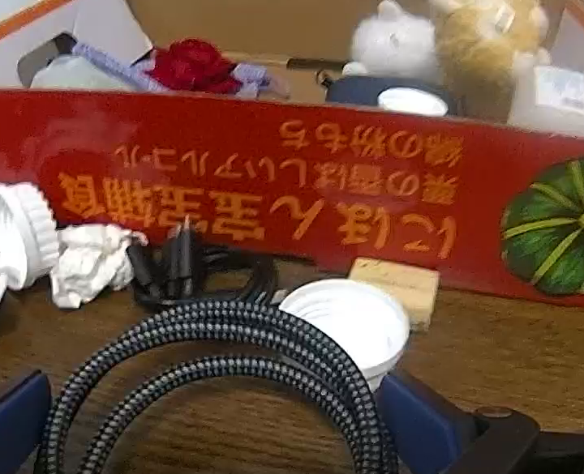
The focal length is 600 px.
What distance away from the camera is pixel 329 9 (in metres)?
0.396

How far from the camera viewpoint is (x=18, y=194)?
212 millimetres

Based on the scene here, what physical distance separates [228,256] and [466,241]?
8.8cm

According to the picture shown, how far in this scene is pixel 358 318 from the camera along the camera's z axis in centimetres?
19.1

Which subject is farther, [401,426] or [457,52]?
[457,52]

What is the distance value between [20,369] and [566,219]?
19.7 cm

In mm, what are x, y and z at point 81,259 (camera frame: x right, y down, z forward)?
(-78, 9, 215)

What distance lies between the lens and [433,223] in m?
0.209

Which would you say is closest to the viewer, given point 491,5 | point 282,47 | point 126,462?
point 126,462

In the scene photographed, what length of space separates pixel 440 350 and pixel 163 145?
0.399 feet

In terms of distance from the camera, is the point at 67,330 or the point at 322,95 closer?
the point at 67,330

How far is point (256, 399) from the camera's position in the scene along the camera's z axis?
0.607 feet

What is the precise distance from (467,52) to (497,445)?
0.739 ft

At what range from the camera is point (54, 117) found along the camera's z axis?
0.705 ft

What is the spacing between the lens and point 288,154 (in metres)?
0.204

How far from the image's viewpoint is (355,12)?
15.50 inches

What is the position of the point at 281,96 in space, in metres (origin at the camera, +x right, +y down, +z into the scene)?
(-0.006, -0.088, 0.373)

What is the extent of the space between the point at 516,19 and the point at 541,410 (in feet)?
0.583

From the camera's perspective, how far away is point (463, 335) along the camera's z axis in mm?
208

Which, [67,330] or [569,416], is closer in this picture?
[569,416]

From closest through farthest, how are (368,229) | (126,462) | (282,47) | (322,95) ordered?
(126,462)
(368,229)
(322,95)
(282,47)

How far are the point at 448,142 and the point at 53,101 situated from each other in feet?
0.469

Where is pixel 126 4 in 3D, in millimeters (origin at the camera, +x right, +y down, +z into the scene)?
(-121, -175, 417)
